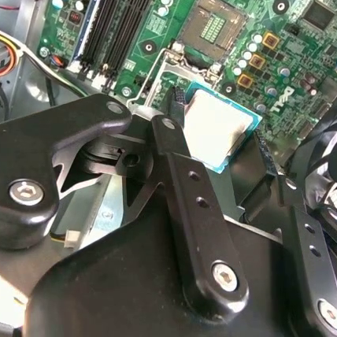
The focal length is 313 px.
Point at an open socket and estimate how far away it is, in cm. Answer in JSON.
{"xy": [211, 29], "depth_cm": 24.2}
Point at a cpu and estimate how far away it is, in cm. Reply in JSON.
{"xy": [215, 127], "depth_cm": 14.8}
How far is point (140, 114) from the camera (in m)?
0.122
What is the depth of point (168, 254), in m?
0.069
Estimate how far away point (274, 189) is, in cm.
12.0
